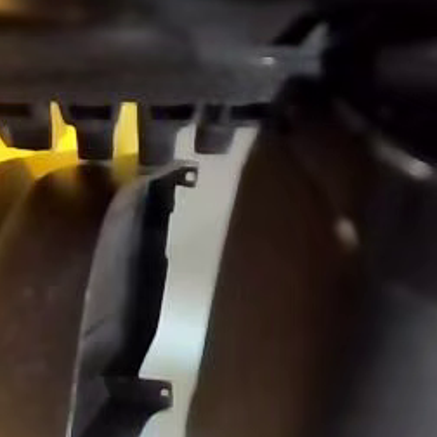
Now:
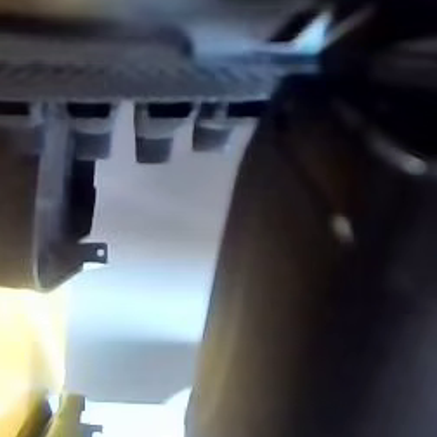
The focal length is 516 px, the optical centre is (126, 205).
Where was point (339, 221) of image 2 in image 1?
on the gripper
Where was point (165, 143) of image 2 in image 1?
on the gripper
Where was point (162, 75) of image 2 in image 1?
on the gripper
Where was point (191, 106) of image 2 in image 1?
on the gripper
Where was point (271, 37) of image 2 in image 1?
on the gripper
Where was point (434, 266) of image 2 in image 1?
on the gripper
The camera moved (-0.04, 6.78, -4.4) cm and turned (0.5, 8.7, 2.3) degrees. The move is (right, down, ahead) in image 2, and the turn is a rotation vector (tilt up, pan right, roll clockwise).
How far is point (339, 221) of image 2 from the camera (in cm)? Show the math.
Match in image 1: it moves with the camera, so can't triangulate
Depth by eye ≈ 4.5 cm
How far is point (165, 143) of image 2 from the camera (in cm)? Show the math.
Match in image 1: it moves with the camera, so can't triangulate
Depth by eye ≈ 12.6 cm
